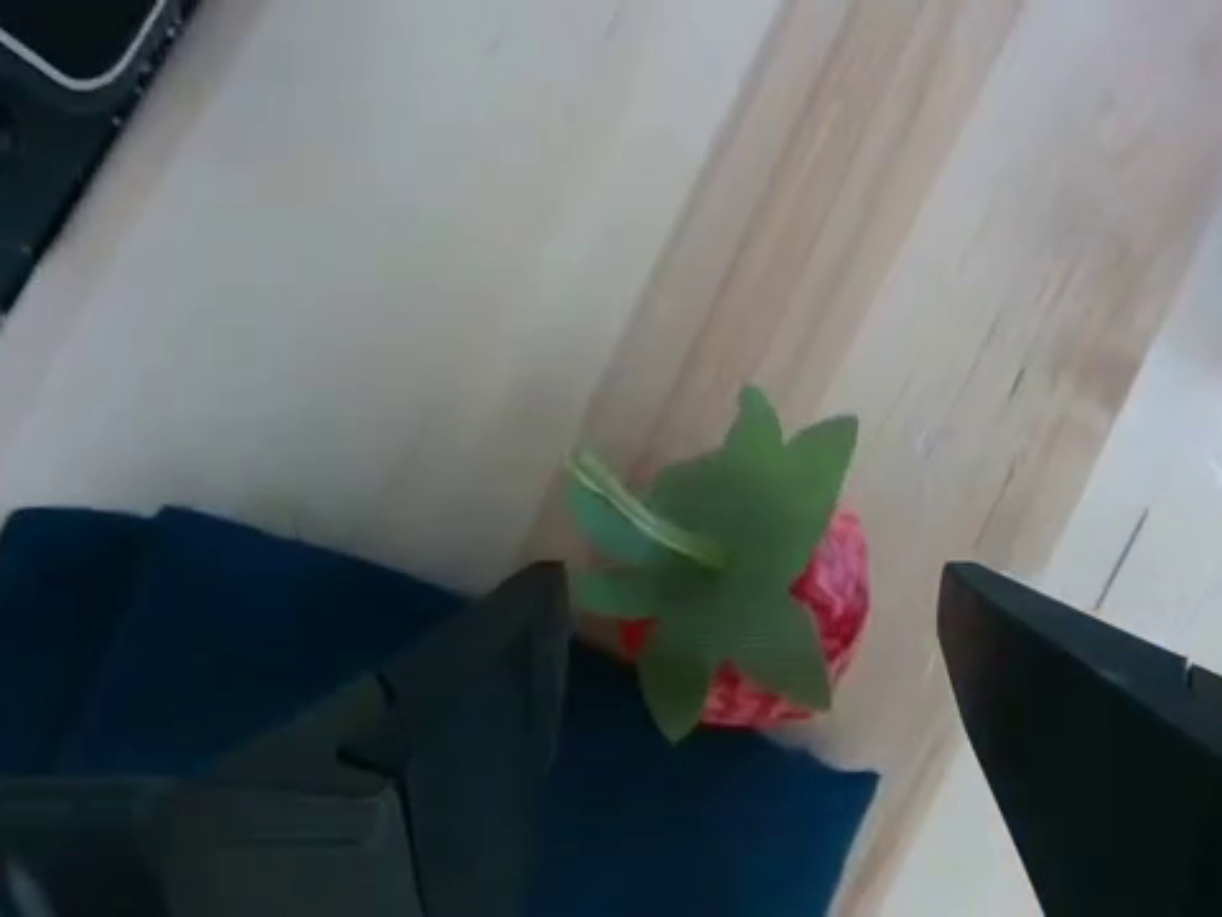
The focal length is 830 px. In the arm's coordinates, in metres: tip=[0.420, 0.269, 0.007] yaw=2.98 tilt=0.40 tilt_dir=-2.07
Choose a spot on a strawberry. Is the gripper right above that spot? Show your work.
Strawberry: pixel (742, 592)
Spot straight below the gripper: (780, 599)
Error right in the image: about -0.004 m
Error up in the image: about 0.001 m
Image right, in the arm's axes = (cos(yaw), sin(yaw)) = (cos(2.98), sin(2.98)) = (-0.987, 0.161)
Image up, in the arm's axes = (-sin(yaw), cos(yaw)) = (-0.161, -0.987)
Move = error right * image right + error up * image up = -0.004 * (-0.987, 0.161) + 0.001 * (-0.161, -0.987) = (0.004, -0.002) m
Goal = tip + move = (0.420, 0.269) + (0.004, -0.002) = (0.424, 0.267) m
Distance to move = sqrt(0.004^2 + (-0.002)^2) = 0.004 m
Lined up (within 0.02 m)? 0.004 < 0.02, so yes
